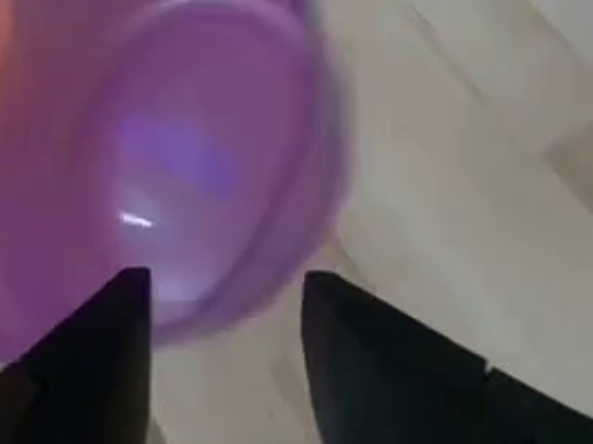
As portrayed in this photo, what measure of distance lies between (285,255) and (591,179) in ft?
0.616

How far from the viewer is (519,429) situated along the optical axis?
0.067 m

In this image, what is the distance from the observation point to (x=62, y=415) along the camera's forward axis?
62 millimetres

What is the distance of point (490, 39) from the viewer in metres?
0.324

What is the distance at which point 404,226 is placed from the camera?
0.302m

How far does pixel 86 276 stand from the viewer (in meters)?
0.189

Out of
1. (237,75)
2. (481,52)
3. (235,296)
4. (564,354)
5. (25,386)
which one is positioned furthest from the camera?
(481,52)

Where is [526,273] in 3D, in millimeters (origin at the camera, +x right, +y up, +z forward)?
(84, -19, 294)

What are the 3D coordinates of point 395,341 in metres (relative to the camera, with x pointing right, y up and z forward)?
(0.010, -0.013, 0.085)

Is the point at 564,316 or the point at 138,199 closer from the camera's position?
the point at 138,199

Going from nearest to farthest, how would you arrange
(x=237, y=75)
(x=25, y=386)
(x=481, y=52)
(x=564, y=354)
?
(x=25, y=386), (x=237, y=75), (x=564, y=354), (x=481, y=52)

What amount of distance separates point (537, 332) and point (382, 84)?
116mm

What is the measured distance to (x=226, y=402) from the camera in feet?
0.938

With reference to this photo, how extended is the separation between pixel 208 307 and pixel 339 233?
14.5 centimetres

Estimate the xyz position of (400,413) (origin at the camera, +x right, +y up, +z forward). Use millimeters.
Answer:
(10, -19, 77)

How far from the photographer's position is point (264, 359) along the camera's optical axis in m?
0.290

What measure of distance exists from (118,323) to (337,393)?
2.9 cm

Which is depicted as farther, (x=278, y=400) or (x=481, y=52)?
(x=481, y=52)

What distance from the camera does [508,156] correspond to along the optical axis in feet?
1.010

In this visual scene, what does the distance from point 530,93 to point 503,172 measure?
37 millimetres

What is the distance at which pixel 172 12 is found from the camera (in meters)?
0.196

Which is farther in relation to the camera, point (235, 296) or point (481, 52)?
point (481, 52)
